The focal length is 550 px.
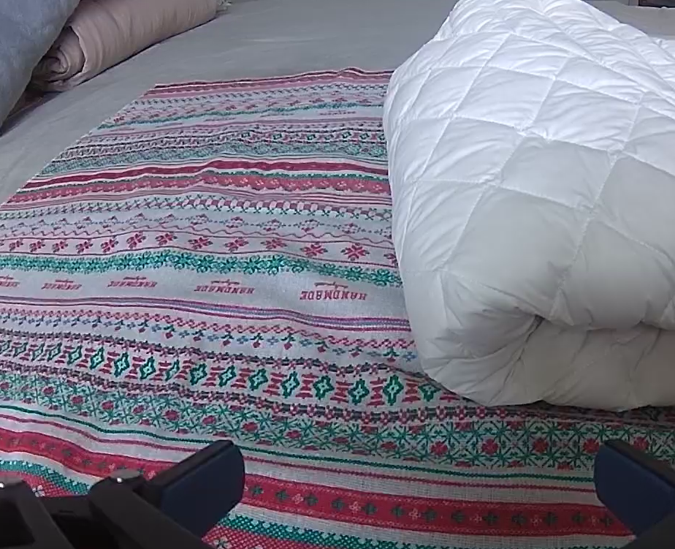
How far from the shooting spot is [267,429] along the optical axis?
0.773 ft

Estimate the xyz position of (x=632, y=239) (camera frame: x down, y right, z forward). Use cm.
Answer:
(-1.4, 10.7, 17.6)

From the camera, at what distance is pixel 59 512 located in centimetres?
8.3

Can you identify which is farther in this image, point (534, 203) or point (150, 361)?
point (150, 361)

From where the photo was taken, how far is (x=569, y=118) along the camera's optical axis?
228 millimetres

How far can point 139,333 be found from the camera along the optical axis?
0.300 m

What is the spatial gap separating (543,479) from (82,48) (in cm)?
103.5

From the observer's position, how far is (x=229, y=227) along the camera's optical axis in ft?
1.278

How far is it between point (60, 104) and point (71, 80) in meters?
0.126

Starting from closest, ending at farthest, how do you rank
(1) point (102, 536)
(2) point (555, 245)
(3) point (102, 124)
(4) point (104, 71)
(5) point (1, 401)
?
(1) point (102, 536), (2) point (555, 245), (5) point (1, 401), (3) point (102, 124), (4) point (104, 71)

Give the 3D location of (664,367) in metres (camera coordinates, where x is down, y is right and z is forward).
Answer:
(0.038, 0.136, 0.195)

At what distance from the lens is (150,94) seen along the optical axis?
2.430 feet

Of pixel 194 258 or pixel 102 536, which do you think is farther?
pixel 194 258

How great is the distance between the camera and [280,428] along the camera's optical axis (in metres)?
0.236

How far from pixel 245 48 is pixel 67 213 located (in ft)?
1.958

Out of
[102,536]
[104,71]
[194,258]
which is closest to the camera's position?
[102,536]

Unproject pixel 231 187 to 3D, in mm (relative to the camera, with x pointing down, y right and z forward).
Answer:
(-72, -89, 439)

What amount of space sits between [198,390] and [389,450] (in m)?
0.103

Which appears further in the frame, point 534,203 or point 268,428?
point 268,428

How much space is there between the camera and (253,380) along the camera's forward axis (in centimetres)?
26.2

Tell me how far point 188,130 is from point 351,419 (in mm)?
442

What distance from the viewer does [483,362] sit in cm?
20.8

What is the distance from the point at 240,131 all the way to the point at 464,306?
41.1cm
